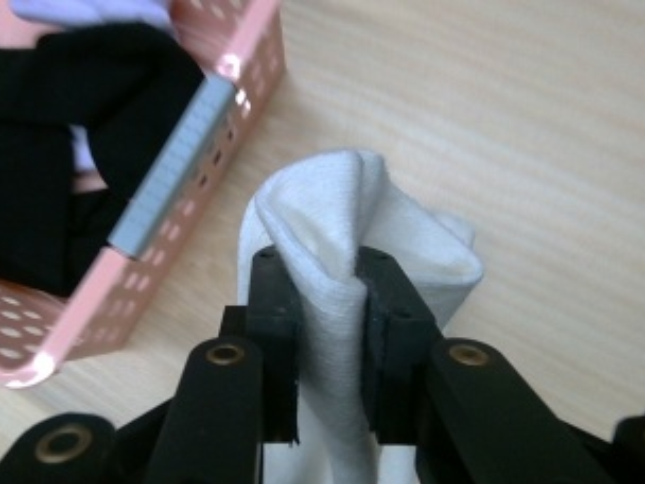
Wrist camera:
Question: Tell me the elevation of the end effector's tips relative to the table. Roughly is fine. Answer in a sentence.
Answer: The tips are 13 cm up.

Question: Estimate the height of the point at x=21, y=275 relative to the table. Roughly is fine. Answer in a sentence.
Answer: It's 2 cm up.

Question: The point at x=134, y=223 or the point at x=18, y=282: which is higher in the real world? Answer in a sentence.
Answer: It's the point at x=134, y=223.

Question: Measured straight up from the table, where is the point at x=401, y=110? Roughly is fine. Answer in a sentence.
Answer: Its height is 0 cm.

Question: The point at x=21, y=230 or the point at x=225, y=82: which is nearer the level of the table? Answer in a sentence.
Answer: It's the point at x=21, y=230.

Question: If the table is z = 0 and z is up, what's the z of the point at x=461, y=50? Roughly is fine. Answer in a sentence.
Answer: Its height is 0 cm.

